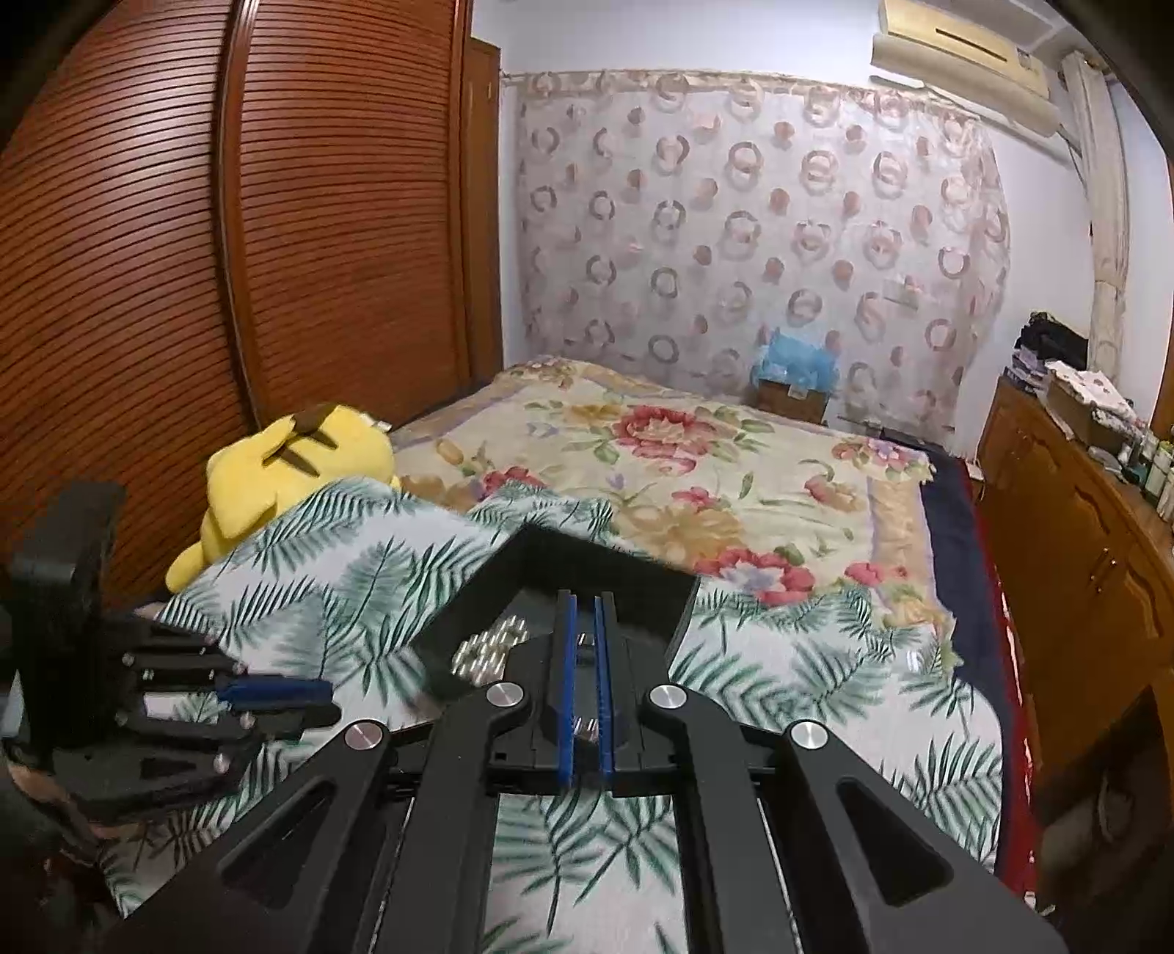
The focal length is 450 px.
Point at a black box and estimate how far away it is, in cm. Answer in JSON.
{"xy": [519, 581], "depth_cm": 32.5}
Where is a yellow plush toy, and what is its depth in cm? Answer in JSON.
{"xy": [275, 468], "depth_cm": 61.3}
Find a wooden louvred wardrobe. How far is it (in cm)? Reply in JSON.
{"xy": [226, 266], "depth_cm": 58.4}
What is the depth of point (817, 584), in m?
0.700
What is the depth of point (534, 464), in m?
1.030
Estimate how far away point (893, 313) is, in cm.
147.3
